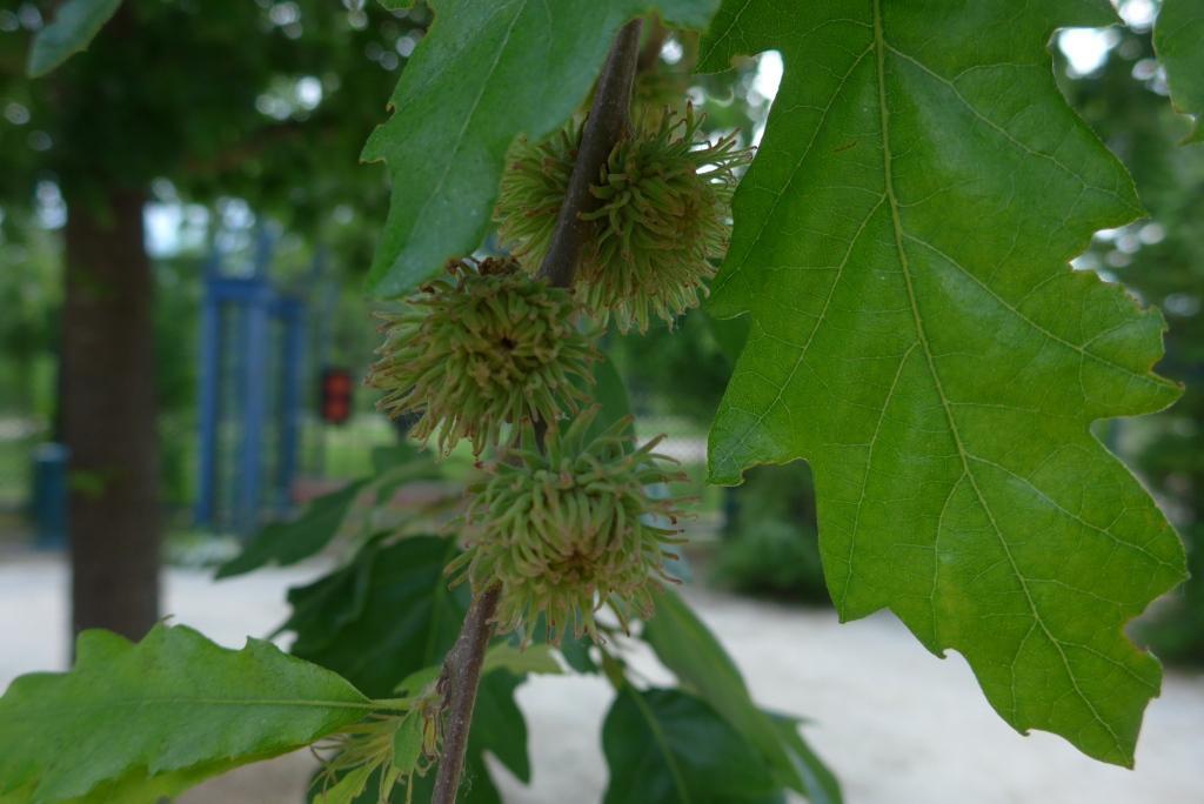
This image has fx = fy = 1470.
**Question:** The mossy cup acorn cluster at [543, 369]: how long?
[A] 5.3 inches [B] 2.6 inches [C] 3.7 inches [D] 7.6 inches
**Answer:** B

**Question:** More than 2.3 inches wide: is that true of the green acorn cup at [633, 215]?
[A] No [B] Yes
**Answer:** A

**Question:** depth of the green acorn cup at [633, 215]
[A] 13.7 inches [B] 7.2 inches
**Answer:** B

